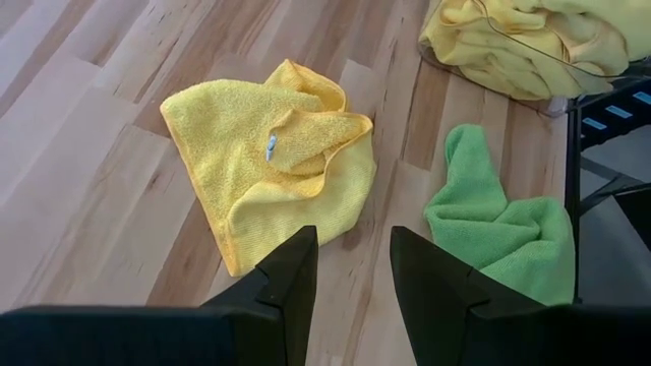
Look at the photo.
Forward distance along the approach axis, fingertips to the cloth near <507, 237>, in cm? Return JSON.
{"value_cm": 19}

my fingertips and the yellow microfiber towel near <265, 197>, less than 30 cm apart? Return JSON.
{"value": true}

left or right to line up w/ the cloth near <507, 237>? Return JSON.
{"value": "right"}

